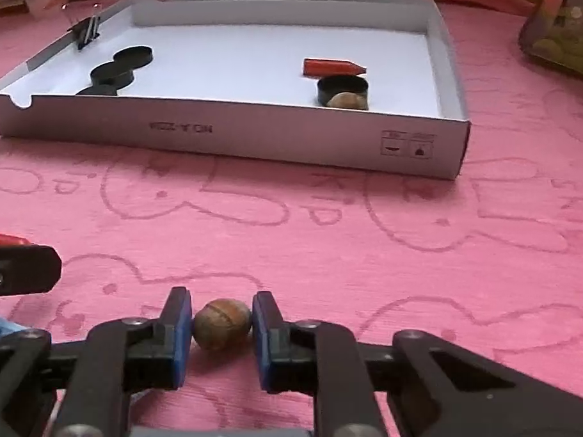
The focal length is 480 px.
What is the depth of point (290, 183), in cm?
24.2
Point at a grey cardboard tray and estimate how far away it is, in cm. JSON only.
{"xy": [249, 59], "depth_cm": 37.0}
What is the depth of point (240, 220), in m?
0.225
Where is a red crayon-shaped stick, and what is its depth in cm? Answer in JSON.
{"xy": [316, 68], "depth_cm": 33.2}
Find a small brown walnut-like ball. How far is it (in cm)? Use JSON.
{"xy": [224, 322], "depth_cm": 14.9}
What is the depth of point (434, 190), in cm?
22.6
